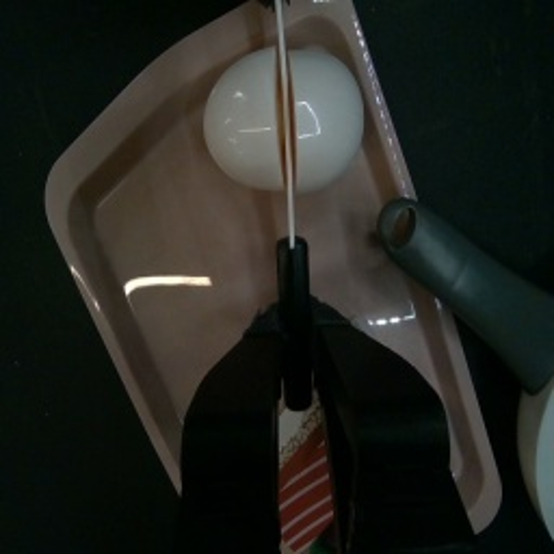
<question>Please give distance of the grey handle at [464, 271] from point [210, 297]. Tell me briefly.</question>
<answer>Somewhere around 10.9 centimetres.</answer>
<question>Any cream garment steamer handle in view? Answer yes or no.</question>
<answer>No</answer>
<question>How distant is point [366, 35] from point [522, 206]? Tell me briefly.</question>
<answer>My estimate is 9.1 centimetres.</answer>
